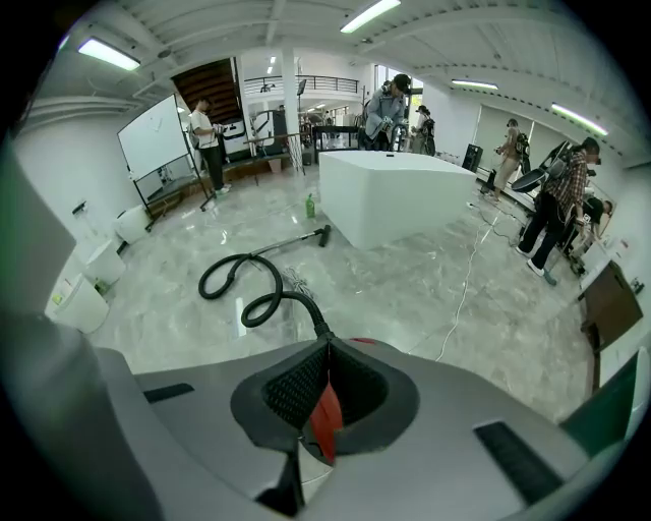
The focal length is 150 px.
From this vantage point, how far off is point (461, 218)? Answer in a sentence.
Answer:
The z-distance from the camera to point (461, 218) is 1.46 meters.
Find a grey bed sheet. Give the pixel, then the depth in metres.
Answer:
I can't see the grey bed sheet here.
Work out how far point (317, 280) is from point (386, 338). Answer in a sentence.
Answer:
Point (317, 280) and point (386, 338) are 0.51 meters apart.
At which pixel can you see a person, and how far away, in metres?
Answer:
(209, 142), 1.71 meters
